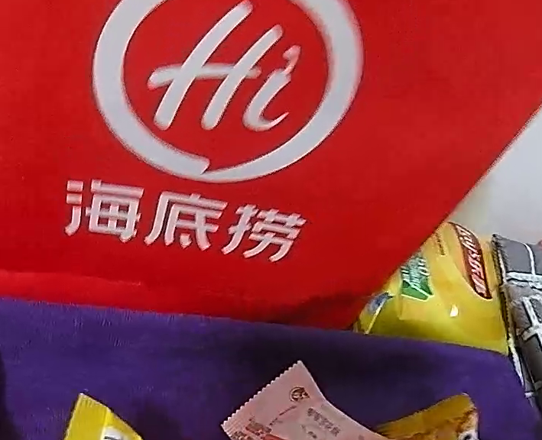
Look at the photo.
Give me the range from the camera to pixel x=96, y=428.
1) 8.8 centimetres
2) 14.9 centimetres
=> 2)
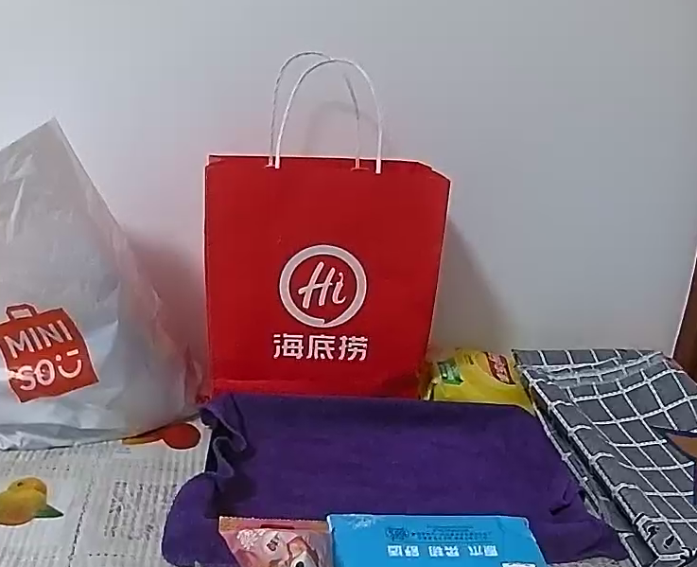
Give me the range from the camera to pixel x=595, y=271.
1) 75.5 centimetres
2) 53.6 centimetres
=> 1)
